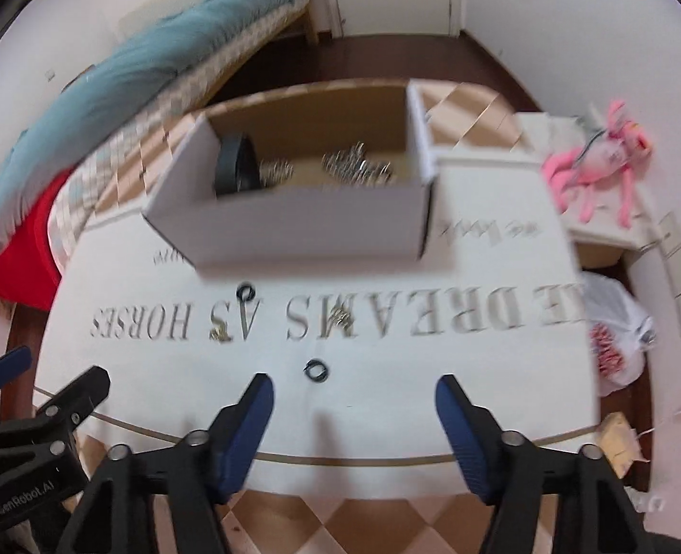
I'd like to know which is nearer the camera: pixel (134,380) or pixel (390,494).
Answer: pixel (390,494)
What distance separates pixel (123,397) from the camera (cm)? Digits only.
Answer: 17.8
dist pixel (365,267) to the white box at (309,236) (cm)? Digits only. If it isn't there, say 'absent'.
Answer: 4.4
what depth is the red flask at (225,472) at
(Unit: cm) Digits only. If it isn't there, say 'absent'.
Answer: absent
